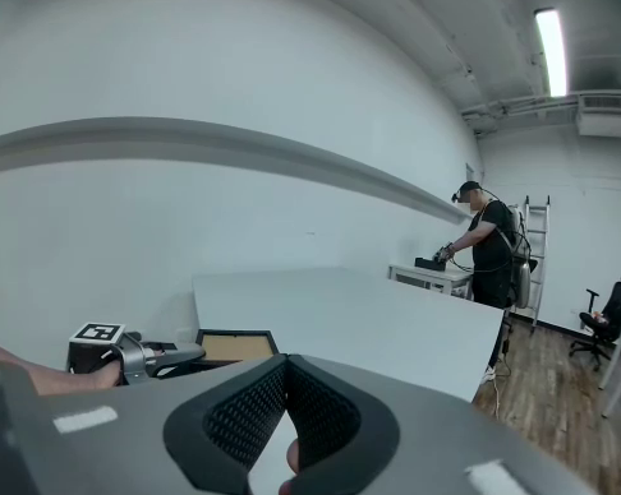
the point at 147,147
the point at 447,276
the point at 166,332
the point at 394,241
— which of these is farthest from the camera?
the point at 394,241

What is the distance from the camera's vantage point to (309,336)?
40.4 cm

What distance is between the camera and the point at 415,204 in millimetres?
1778

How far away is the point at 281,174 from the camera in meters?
1.078

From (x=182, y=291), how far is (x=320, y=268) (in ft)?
2.687

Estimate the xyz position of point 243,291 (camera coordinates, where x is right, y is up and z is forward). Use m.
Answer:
(-0.246, -0.161, 0.669)

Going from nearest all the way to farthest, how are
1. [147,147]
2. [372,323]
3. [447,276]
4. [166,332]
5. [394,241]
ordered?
1. [372,323]
2. [147,147]
3. [166,332]
4. [447,276]
5. [394,241]

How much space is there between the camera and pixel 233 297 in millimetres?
595

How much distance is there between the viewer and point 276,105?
0.877 m

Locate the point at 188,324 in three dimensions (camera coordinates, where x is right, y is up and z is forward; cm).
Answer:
(-65.1, -41.0, 86.5)

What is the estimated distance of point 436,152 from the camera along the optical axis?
1.703 m

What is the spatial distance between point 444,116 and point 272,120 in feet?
7.189

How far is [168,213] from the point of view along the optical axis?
791 mm

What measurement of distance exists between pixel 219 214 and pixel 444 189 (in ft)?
6.959

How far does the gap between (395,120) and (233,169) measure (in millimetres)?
1302

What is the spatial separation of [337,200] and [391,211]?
0.583 meters

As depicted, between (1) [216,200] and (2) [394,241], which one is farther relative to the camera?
(2) [394,241]

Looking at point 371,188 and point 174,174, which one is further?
point 371,188

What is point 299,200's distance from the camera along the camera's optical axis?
114.9 centimetres

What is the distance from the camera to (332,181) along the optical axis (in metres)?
1.260

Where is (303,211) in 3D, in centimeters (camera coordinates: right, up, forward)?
(-4.1, 22.3, 116.8)

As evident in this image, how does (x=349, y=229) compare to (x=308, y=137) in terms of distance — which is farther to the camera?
(x=349, y=229)

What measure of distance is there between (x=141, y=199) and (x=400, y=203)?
186.2 centimetres
